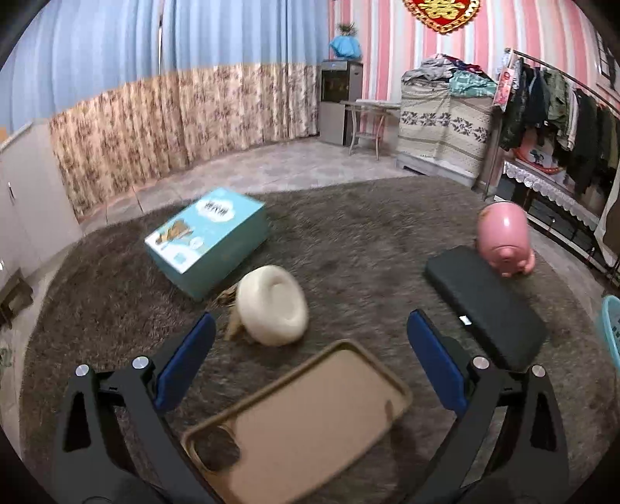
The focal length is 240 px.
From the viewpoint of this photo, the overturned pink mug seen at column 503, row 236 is 8 inches away.
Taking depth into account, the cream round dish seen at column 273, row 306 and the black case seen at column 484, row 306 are 7 inches apart.
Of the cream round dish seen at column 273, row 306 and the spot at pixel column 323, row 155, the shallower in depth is the cream round dish seen at column 273, row 306.
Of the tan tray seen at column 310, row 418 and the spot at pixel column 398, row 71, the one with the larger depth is the spot at pixel column 398, row 71.
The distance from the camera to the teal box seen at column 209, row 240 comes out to 8 inches.
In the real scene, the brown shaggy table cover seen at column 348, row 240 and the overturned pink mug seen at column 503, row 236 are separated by 7 inches, point to point.
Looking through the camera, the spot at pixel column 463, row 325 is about 7 inches away.
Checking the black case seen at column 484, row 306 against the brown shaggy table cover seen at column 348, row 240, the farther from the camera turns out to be the brown shaggy table cover.
